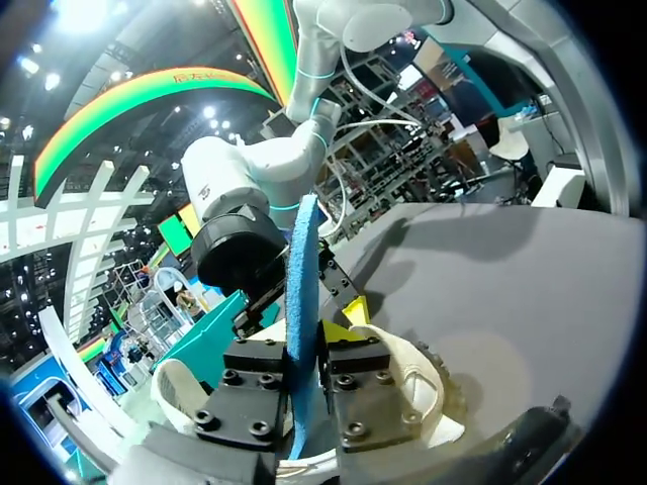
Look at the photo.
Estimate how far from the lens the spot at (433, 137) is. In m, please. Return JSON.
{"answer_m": 2.243}
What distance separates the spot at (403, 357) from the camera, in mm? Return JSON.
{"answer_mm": 77}
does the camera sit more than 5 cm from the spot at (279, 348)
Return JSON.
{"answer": true}
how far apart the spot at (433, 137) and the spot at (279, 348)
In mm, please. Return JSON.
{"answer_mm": 2999}
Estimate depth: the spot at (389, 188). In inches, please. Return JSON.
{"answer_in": 88.8}
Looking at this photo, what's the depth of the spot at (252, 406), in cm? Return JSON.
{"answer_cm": 5.2}
